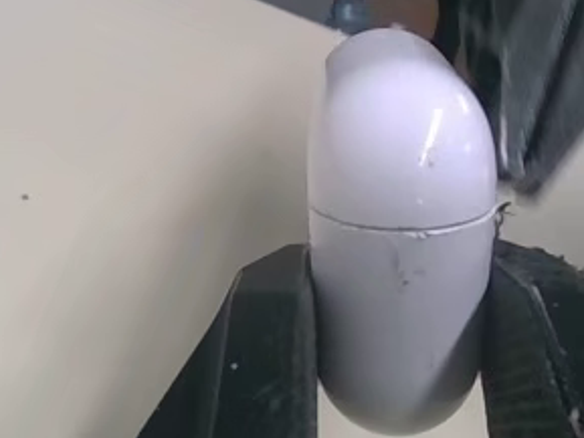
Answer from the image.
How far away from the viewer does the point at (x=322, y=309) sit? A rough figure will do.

about 8 cm

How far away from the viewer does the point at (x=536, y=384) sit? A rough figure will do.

about 7 cm

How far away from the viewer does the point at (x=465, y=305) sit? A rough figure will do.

about 8 cm

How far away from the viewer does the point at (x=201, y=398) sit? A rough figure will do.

about 7 cm

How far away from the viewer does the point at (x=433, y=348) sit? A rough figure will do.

about 8 cm

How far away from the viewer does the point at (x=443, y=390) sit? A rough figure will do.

about 8 cm

